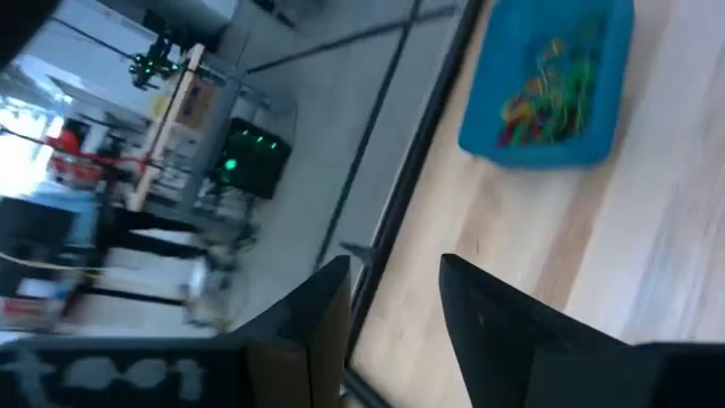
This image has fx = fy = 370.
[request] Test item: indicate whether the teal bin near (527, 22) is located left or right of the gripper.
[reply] right
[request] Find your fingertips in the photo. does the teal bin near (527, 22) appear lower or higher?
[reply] higher
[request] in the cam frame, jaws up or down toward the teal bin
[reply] up
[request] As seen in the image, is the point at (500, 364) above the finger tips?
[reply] no
